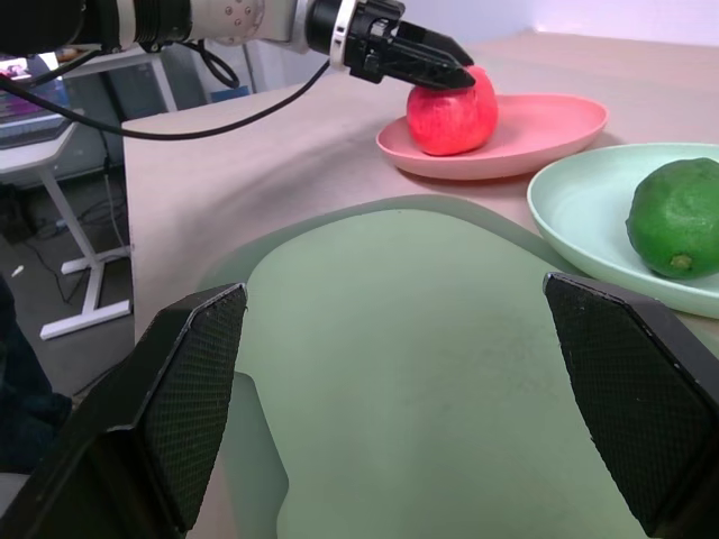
Is the spot at pixel (669, 275) nearer the camera than the spot at pixel (479, 469), or is it the reverse?

the spot at pixel (479, 469)

Is the spot at pixel (439, 280) nearer the camera than the spot at pixel (625, 361), or is it the reverse?

the spot at pixel (625, 361)

Is the spot at pixel (367, 156) nearer the camera than the spot at pixel (251, 498), or is it the reverse?

the spot at pixel (251, 498)

How far is it from the spot at pixel (625, 361) over to the spot at pixel (251, 498)?

5.7in

What's the distance to the spot at pixel (422, 444) from the camera position?

6.9in

Give the 3D distance separating the spot at pixel (367, 156) and the spot at pixel (669, 275).

11.0in

how far away is the spot at pixel (439, 280) from the spot at pixel (422, 444)

4.2in

